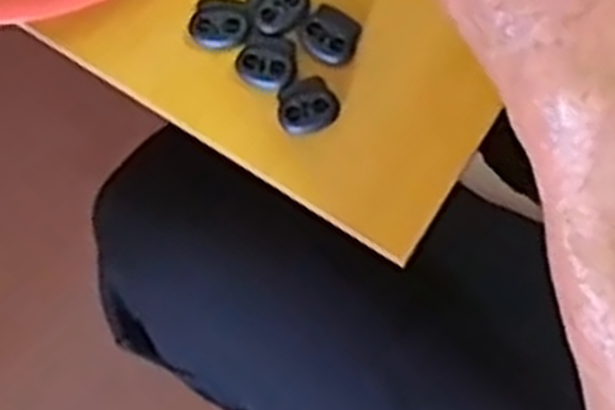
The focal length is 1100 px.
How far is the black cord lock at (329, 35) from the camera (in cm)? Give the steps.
Endpoints: (304, 19), (355, 53)
Real size ≈ 2.2 cm
Size in pixels = √((355 − 304)² + (53 − 19)²) = 61 px
Depth = focal length × real size ÷ size in pixels = 1100 × 2.2 ÷ 61 = 39.7 cm
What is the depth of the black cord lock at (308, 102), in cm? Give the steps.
Endpoints: (276, 105), (341, 105)
Real size ≈ 2.3 cm
Size in pixels = 341 − 276 = 65 px
Depth = focal length × real size ÷ size in pixels = 1100 × 2.3 ÷ 65 = 38.9 cm
